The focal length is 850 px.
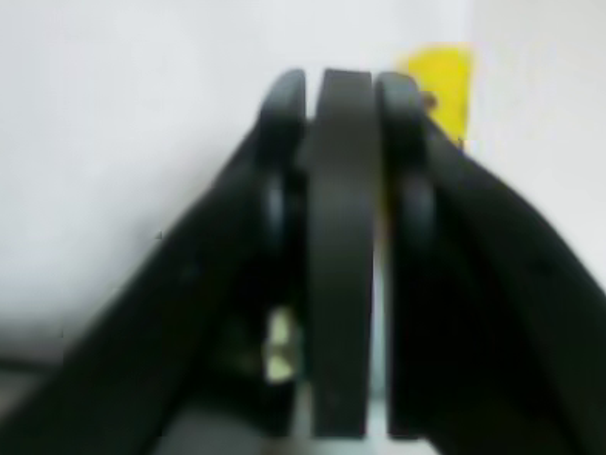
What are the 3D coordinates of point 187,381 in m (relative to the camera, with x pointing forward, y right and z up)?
(0.071, -0.009, -0.013)

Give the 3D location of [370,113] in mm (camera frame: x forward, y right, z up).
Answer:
(104, 9, 14)

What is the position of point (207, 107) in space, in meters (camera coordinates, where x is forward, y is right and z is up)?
(0.184, -0.020, 0.026)

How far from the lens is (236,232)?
0.089 meters

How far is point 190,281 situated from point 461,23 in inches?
4.86

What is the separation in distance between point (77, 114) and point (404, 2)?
7.5 cm

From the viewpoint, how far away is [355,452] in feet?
0.572

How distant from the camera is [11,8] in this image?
0.620 feet

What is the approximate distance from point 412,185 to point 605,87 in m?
0.109

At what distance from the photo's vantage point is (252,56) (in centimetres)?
18.6

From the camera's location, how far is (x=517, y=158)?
182 mm

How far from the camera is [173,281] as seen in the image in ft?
0.272

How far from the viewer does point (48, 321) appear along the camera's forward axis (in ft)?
0.582

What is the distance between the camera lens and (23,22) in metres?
0.188

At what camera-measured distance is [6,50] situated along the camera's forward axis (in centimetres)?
18.7
